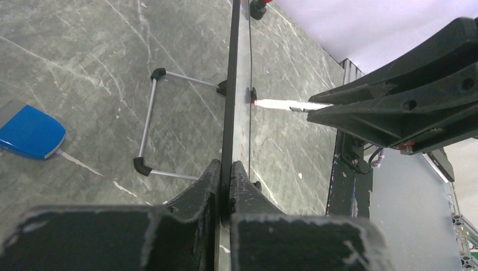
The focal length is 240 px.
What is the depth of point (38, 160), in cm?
23.6
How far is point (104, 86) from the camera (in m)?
0.301
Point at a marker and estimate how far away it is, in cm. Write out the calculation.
Location: (291, 105)
Edges: (253, 102), (321, 108)
Size in pixels = sqrt((321 - 253)^2 + (108 - 102)^2) = 68 px
Physical size ≈ 6.2 cm
Distance = focal length * physical size / size in pixels = 240 * 6.2 / 68 = 21.9 cm
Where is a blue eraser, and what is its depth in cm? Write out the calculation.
Location: (32, 132)
Edges: (19, 154), (38, 110)
Size in pixels = sqrt((38 - 19)^2 + (154 - 110)^2) = 48 px
Physical size ≈ 4.5 cm
Distance = focal length * physical size / size in pixels = 240 * 4.5 / 48 = 22.5 cm
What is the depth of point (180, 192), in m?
0.301
